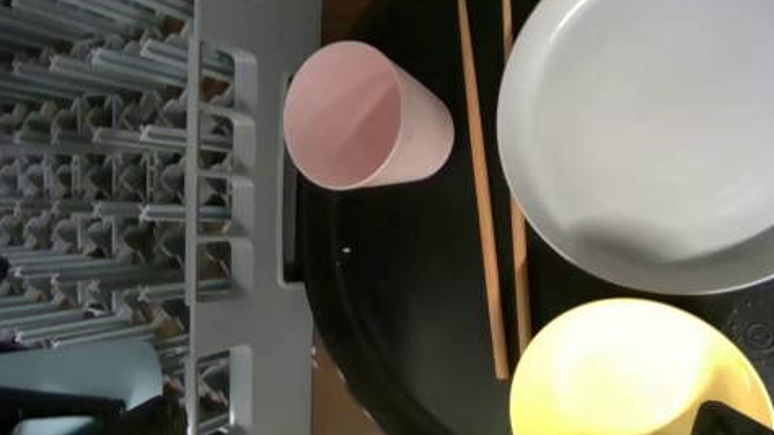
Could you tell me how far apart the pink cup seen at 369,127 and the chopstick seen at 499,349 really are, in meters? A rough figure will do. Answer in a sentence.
As the crow flies, the pink cup seen at 369,127 to the chopstick seen at 499,349 is 0.15 m.
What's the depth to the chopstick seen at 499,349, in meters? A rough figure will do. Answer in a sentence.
From where the picture was taken, the chopstick seen at 499,349 is about 0.32 m away.
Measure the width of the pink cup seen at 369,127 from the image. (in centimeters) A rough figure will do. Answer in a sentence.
The breadth of the pink cup seen at 369,127 is about 9 cm.
